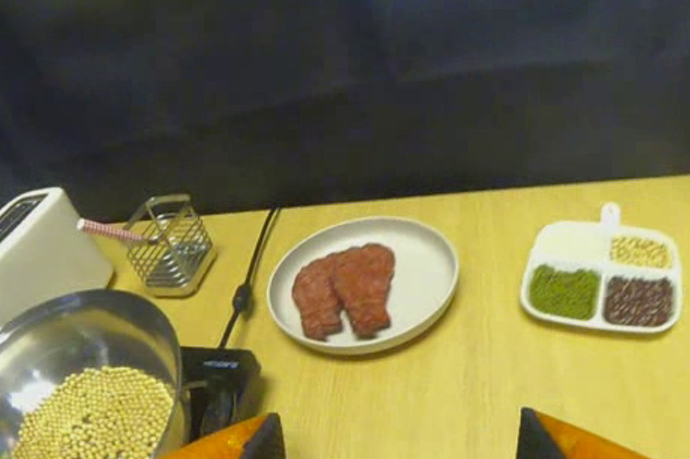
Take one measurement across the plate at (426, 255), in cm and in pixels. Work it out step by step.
True span ≈ 20.7 cm
Edges: (267, 302), (457, 270)
Apparent span = √((457 − 267)² + (302 − 270)²) = 193 px
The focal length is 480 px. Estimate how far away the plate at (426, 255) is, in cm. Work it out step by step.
Depth = focal length × true span / apparent span = 480 × 20.7 / 193 = 51.5 cm
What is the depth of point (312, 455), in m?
0.35
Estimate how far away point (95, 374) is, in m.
0.33
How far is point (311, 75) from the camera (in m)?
0.58
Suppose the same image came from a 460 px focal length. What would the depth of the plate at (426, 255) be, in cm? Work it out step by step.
Depth = focal length × true span / apparent span = 460 × 20.7 / 193 = 49.3 cm
